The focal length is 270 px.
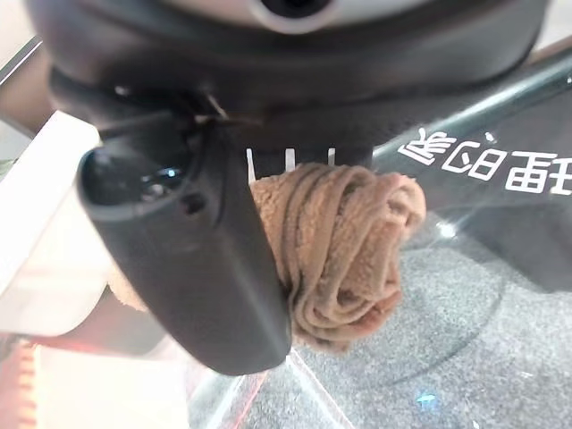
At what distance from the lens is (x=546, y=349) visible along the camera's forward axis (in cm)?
35.7

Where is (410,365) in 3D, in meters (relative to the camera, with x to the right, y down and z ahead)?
(0.197, 0.218, 0.421)

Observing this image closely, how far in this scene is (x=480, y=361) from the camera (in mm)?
385

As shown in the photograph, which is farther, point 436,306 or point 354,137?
point 436,306

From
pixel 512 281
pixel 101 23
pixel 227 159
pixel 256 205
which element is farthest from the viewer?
pixel 512 281

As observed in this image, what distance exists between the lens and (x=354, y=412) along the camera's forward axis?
0.422 metres

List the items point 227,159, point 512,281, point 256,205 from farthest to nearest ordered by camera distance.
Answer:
point 512,281
point 256,205
point 227,159

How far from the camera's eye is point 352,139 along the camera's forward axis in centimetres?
7.3

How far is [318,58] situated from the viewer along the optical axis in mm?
47

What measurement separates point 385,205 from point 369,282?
23mm

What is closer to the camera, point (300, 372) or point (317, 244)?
point (317, 244)

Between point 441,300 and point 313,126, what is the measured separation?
0.477m

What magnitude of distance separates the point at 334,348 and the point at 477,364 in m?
0.417

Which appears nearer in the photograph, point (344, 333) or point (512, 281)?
point (344, 333)

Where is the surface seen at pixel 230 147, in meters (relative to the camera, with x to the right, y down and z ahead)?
(-0.013, -0.018, 0.065)

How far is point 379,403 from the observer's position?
41.4 centimetres

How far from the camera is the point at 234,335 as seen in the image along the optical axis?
7.9 cm

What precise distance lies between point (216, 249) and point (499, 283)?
19.86 inches

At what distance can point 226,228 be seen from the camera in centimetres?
6.3

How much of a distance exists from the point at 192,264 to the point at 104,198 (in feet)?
0.078

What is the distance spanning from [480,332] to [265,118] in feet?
1.592

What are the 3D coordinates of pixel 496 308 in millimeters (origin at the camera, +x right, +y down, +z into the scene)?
(319, 126, 405)

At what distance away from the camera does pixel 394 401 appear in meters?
0.406
